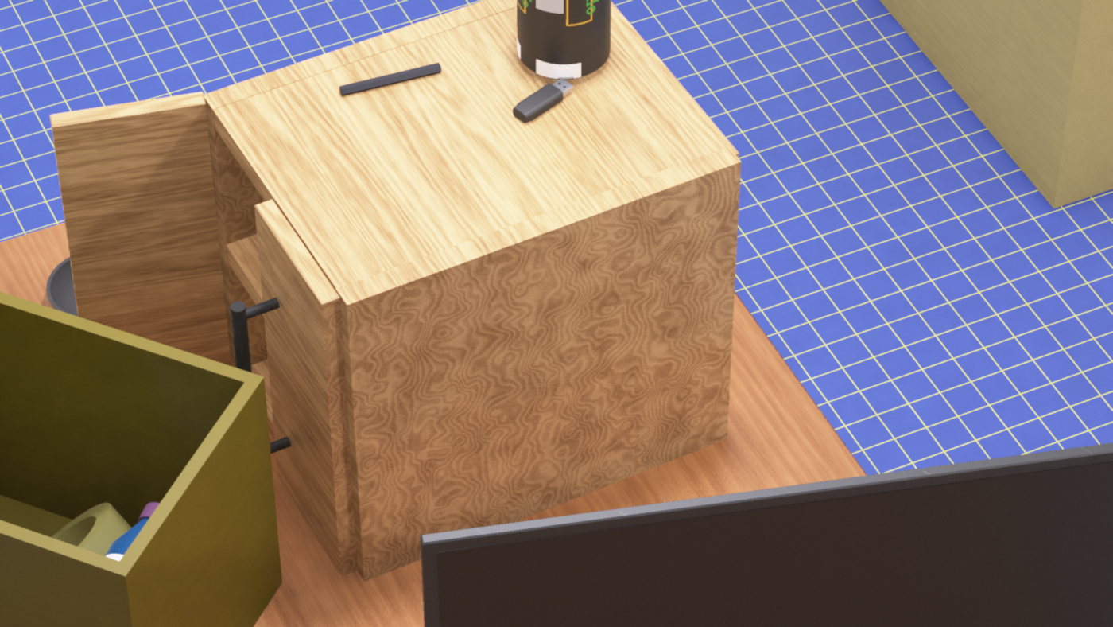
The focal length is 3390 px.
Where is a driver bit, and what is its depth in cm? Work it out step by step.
Location: (389, 79)
Opposite edges: (339, 91), (440, 67)
Size in pixels = sqrt((440 - 339)^2 + (91 - 67)^2) = 104 px
Actual size: about 7.7 cm
Depth = focal length * actual size / size in pixels = 3390 * 7.7 / 104 = 251.0 cm
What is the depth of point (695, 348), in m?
2.538
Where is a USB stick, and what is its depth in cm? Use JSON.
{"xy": [541, 100], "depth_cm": 245.7}
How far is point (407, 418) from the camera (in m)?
2.429
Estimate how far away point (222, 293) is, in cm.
260.7
